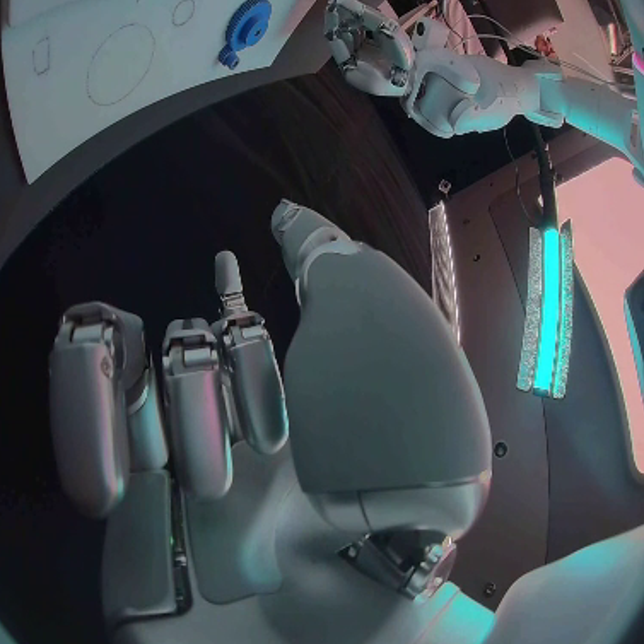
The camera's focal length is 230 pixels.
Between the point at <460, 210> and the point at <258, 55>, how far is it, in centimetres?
293.9 cm

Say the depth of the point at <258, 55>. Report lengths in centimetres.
24.8 cm

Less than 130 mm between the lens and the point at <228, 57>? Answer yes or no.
No

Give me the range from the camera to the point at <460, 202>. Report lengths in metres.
2.502 m

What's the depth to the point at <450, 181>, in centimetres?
260.5 cm

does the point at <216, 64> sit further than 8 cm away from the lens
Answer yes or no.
Yes

